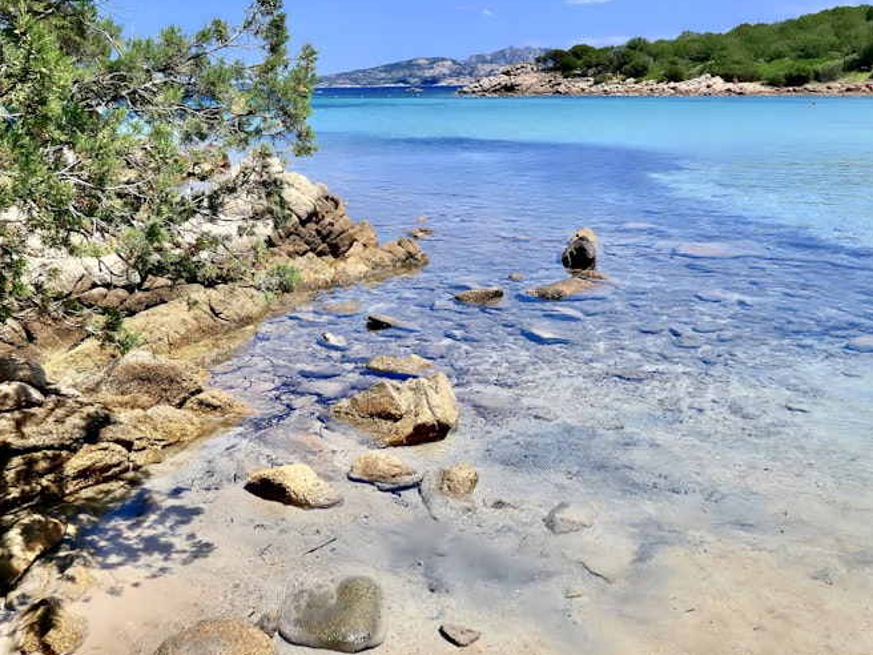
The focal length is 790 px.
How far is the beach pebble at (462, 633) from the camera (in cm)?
504.3
